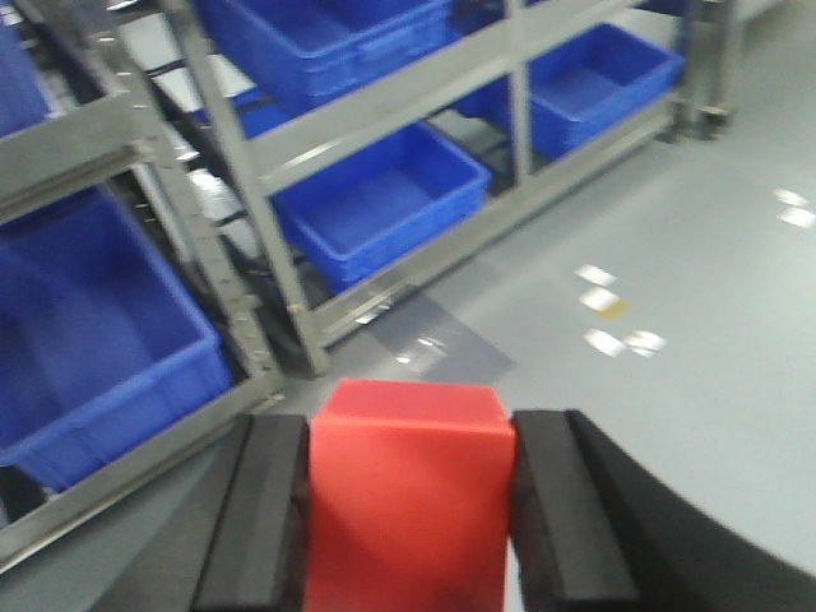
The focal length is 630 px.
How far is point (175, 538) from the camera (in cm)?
8.7
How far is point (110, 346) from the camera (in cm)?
125.8
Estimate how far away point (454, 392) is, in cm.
12.7
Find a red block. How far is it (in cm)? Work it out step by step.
Location: (408, 490)
Endpoints: (310, 494), (510, 500)
Apparent size = sqrt((510 - 310)^2 + (500 - 494)^2) = 200 px
Real size ≈ 3.5 cm
Depth = focal length * real size / apparent size = 630 * 3.5 / 200 = 11.0 cm
